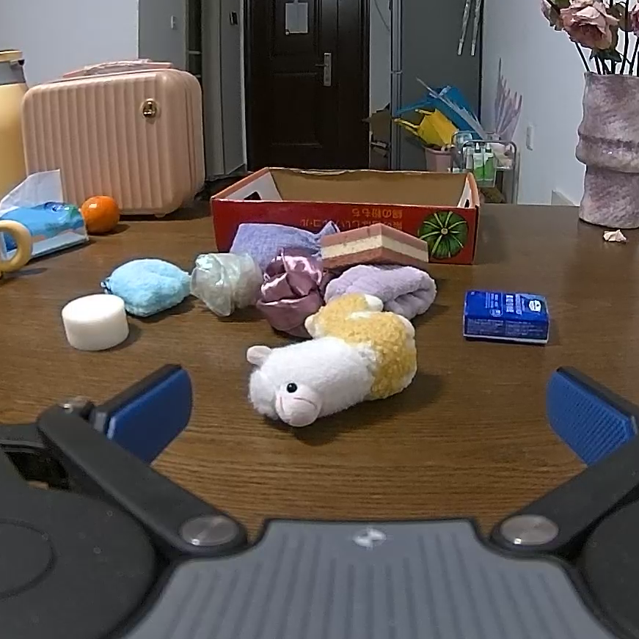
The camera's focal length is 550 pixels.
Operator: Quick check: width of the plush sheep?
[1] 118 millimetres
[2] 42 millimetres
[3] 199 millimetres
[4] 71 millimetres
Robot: 1
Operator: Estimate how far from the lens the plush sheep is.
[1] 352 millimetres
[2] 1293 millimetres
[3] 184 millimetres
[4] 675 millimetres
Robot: 1
